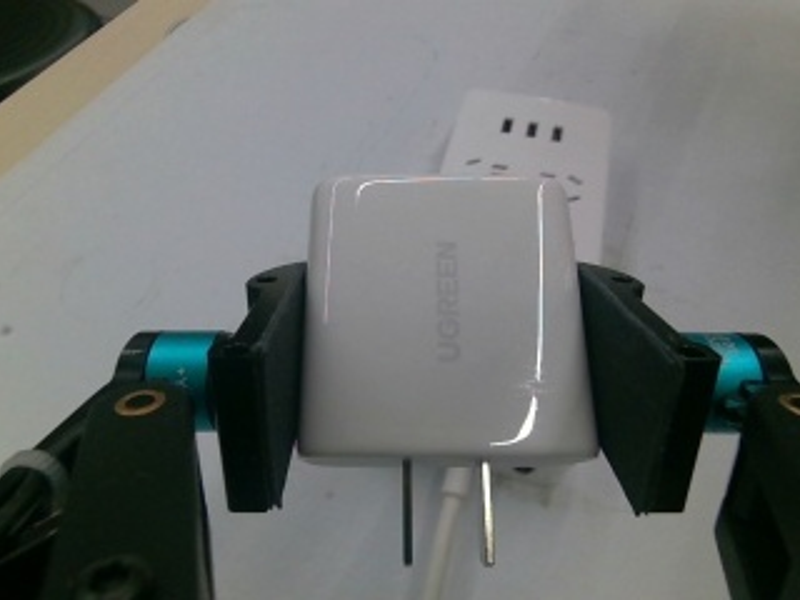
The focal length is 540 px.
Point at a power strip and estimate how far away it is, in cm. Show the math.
Position in the image: (531, 143)
Edge pixels: (446, 153), (605, 188)
Size in pixels = sqrt((605 - 446)^2 + (188 - 153)^2) = 163 px
Real size ≈ 8.5 cm
Depth = focal length * real size / size in pixels = 540 * 8.5 / 163 = 28.2 cm
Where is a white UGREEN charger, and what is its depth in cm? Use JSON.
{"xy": [441, 333], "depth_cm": 7.8}
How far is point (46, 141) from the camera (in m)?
0.356
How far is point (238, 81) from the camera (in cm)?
38.5
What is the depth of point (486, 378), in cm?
7.7
